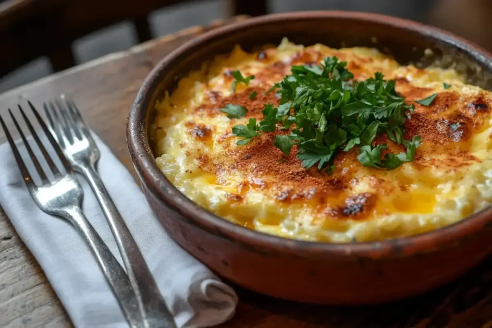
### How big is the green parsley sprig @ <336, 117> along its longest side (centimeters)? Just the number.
9.5

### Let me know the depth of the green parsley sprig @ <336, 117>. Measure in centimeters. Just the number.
37.6

